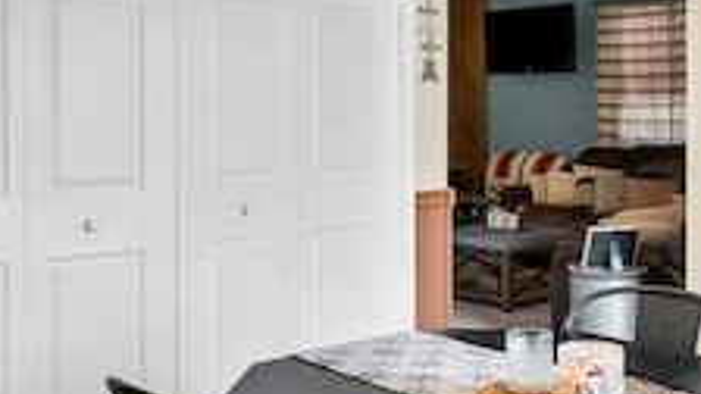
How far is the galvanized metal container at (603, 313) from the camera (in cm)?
247.7
